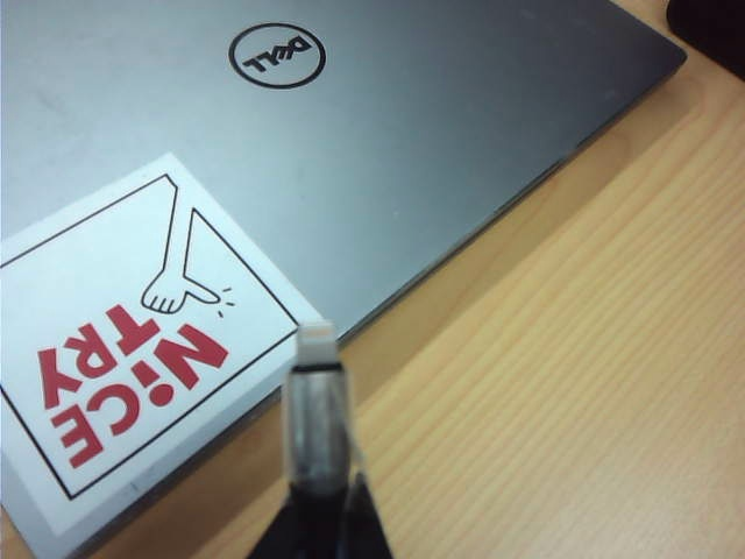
1. Gripper tips nearest to the white sticker at (148, 315) or the laptop at (361, 134)? Use a full sentence.
Of the white sticker at (148, 315) and the laptop at (361, 134), the fingers are closer to the white sticker.
